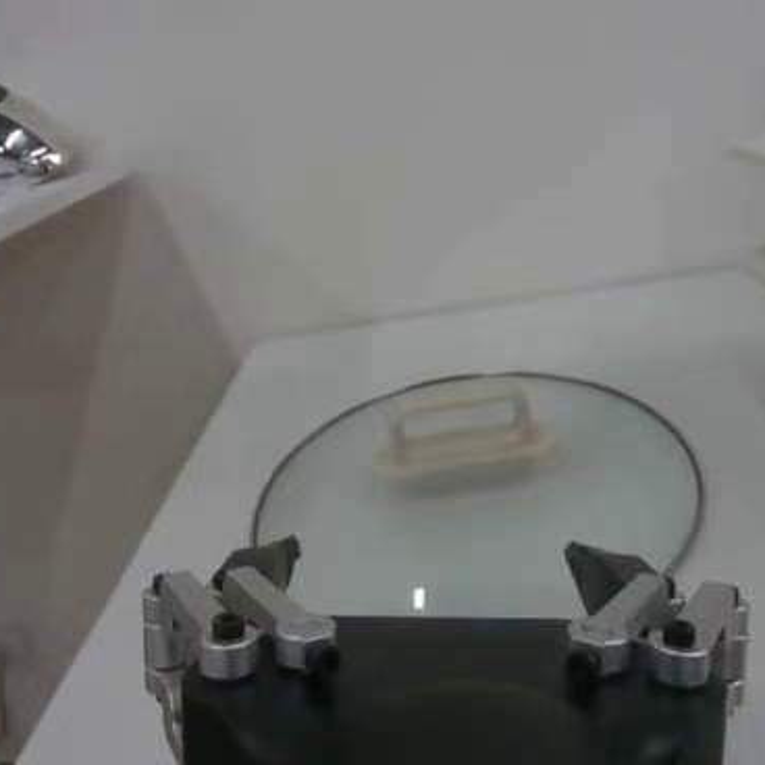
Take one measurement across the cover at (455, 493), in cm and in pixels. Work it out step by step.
True size ≈ 28.9 cm
Opposite edges: (263, 490), (704, 497)
Apparent size = √((704 − 263)² + (497 − 490)²) = 441 px
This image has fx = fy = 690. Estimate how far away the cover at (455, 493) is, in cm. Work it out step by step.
Depth = focal length × true size / apparent size = 690 × 28.9 / 441 = 45.2 cm
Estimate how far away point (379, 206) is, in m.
0.673
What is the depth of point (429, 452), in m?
0.433
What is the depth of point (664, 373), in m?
0.527
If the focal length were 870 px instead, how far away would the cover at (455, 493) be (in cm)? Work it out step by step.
Depth = focal length × true size / apparent size = 870 × 28.9 / 441 = 57.0 cm
